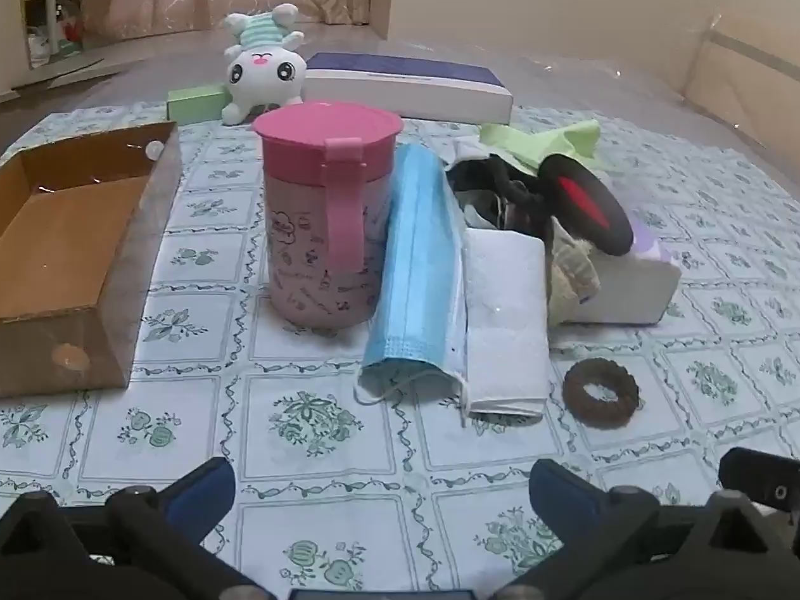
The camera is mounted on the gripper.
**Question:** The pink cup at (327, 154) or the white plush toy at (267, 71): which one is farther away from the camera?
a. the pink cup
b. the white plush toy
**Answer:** b

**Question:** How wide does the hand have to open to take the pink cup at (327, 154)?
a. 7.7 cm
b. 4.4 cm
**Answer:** a

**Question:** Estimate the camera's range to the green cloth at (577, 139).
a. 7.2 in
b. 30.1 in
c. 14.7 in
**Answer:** c

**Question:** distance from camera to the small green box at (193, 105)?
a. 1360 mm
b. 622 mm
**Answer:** b

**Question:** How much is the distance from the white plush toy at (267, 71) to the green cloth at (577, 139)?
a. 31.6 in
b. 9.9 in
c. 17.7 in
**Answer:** c

